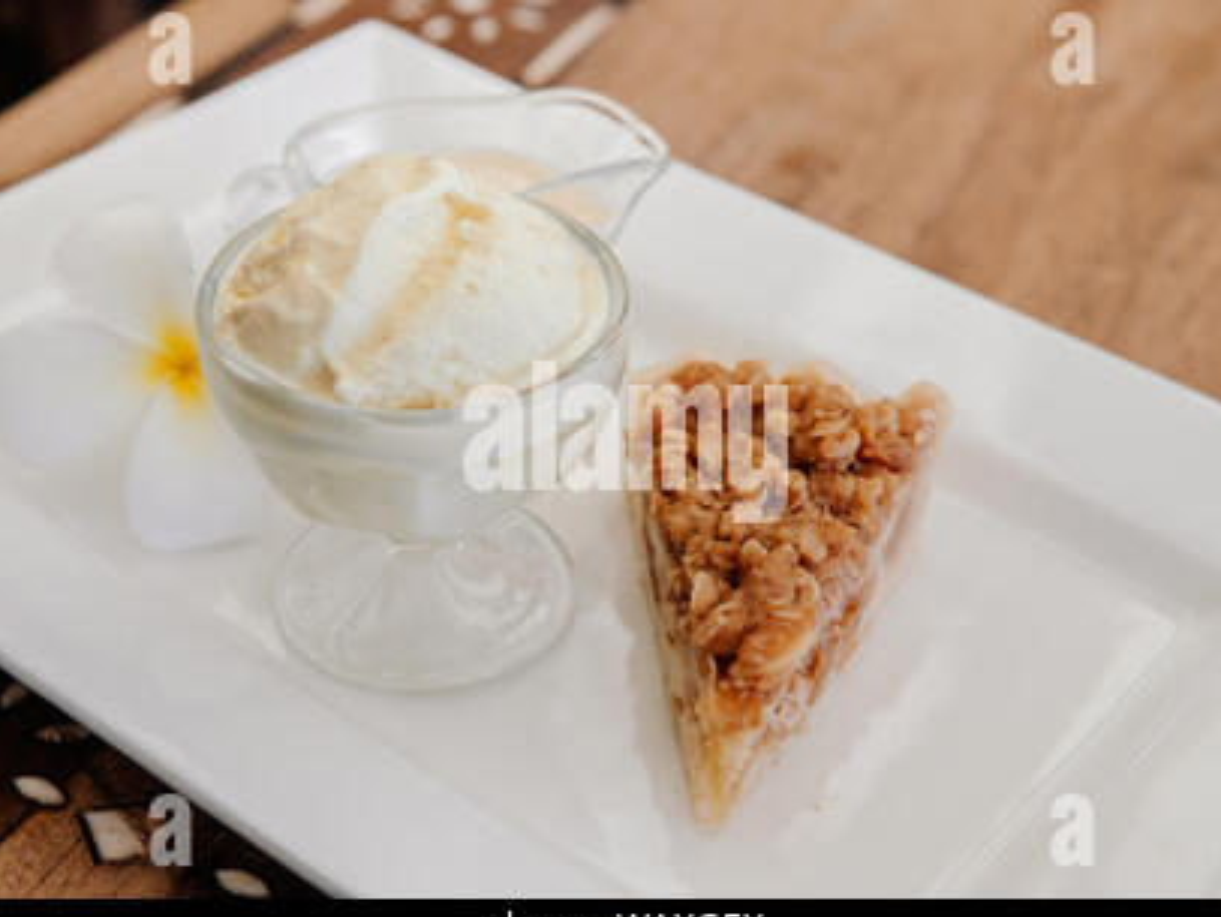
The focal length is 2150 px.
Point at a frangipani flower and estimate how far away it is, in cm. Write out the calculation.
Position in the image: (127, 383)
Opposite edges: (67, 239), (193, 545)
Size in pixels = sqrt((193 - 67)**2 + (545 - 239)**2) = 331 px
Physical size ~ 7.4 cm
Depth = focal length * physical size / size in pixels = 2150 * 7.4 / 331 = 48.1 cm
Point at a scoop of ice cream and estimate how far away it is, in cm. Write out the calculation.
Position in the image: (413, 287)
Opposite edges: (224, 296), (605, 284)
Size in pixels = sqrt((605 - 224)**2 + (296 - 284)**2) = 381 px
Physical size ~ 7.1 cm
Depth = focal length * physical size / size in pixels = 2150 * 7.1 / 381 = 40.1 cm
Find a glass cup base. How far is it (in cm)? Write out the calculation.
Position in the image: (425, 602)
Opposite edges: (275, 611), (572, 596)
Size in pixels = sqrt((572 - 275)**2 + (611 - 596)**2) = 297 px
Physical size ~ 6.5 cm
Depth = focal length * physical size / size in pixels = 2150 * 6.5 / 297 = 47.1 cm
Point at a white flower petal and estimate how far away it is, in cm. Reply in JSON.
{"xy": [61, 389], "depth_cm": 47.7}
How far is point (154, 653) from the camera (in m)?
0.436
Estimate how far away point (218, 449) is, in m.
0.477
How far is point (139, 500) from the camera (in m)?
0.469
